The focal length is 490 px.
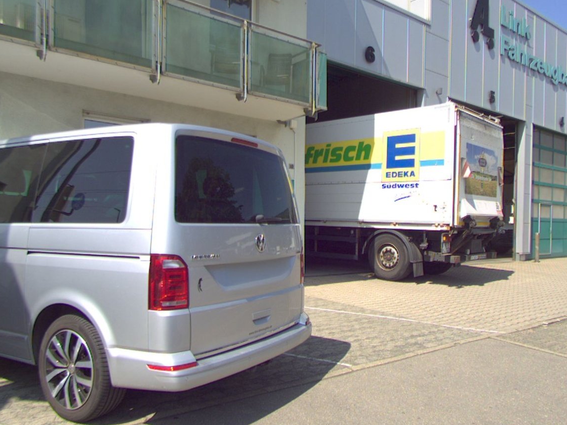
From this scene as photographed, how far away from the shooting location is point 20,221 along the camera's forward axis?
138 inches

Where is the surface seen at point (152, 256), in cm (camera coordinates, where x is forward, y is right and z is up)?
(288, -77, -25)

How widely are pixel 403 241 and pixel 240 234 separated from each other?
25.8 ft

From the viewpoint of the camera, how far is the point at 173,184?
2964 mm

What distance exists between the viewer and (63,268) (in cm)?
323

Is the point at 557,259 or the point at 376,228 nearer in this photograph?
the point at 376,228

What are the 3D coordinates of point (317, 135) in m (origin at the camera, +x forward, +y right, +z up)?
(12.26, 0.82, 1.82)

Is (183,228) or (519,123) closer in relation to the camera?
(183,228)

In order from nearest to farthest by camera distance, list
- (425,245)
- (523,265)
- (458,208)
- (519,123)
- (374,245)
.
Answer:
(458,208), (374,245), (425,245), (523,265), (519,123)

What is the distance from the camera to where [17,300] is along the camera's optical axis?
3438 mm

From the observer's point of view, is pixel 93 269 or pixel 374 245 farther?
pixel 374 245

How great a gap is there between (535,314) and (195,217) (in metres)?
6.44

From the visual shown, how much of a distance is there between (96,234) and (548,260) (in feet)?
58.3

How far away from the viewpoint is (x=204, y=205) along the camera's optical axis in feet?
10.2

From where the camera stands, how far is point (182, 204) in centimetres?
293

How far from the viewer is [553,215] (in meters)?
19.2

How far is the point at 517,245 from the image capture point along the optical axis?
17.4 meters

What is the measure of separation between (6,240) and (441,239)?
10.7 meters

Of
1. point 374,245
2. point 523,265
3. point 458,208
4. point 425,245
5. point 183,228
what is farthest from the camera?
point 523,265

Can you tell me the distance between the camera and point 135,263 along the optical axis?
9.61 ft

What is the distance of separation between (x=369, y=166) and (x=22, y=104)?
7.05 m

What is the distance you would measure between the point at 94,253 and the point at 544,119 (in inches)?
734

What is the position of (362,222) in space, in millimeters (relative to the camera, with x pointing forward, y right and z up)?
(11337, 1804, -239)
